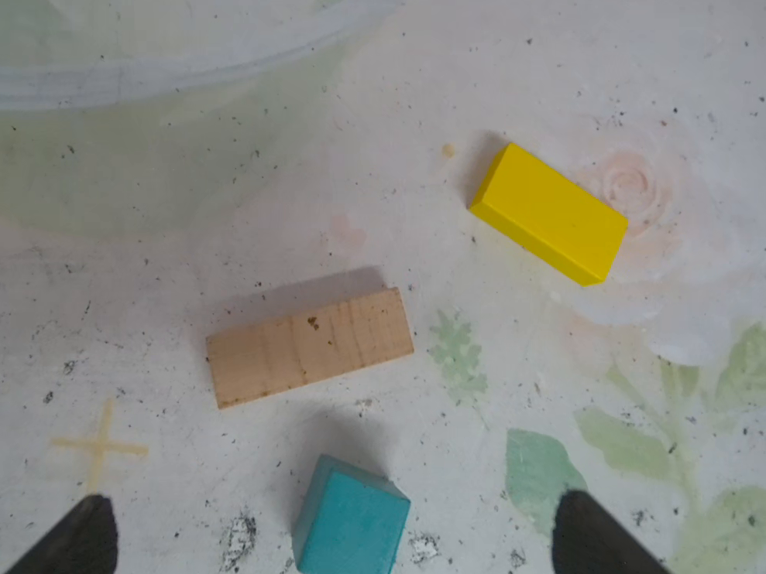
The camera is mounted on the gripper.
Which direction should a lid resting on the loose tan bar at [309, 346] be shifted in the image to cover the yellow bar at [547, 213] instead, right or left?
right
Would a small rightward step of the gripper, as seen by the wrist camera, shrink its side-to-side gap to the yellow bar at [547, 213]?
yes
